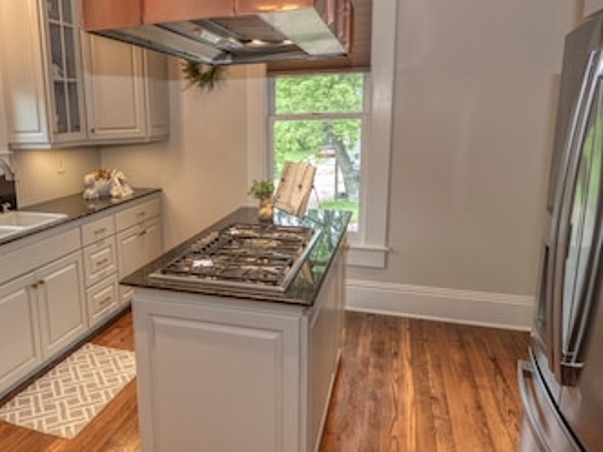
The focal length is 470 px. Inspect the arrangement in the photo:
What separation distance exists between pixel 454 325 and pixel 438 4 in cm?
217

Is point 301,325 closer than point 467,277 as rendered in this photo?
Yes

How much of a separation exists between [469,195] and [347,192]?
814mm

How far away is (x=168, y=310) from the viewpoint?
1.71 metres

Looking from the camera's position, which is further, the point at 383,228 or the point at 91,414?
the point at 383,228

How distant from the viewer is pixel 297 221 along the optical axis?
2.61m

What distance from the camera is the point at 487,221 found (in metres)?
3.43

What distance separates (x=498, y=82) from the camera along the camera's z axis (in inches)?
127

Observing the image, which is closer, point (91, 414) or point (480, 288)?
point (91, 414)

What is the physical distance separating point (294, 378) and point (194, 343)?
376 mm

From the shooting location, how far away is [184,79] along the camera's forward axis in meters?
3.63

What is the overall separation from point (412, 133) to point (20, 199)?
2.72m

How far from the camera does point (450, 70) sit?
10.6 feet

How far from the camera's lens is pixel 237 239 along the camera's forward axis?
7.48 ft

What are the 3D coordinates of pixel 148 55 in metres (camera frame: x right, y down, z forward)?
(-1.18, -1.31, 3.41)

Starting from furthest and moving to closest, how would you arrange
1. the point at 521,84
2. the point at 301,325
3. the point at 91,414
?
the point at 521,84 → the point at 91,414 → the point at 301,325

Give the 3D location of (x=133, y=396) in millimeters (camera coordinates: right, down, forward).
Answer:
(-927, 925, 2525)

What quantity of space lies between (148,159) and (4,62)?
1.39 metres

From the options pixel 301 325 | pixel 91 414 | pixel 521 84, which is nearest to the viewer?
pixel 301 325

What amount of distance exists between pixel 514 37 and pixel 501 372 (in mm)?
2027

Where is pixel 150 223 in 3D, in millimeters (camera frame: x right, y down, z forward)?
(-1249, -25, 3716)

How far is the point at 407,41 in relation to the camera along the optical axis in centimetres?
324

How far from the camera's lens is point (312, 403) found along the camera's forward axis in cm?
184
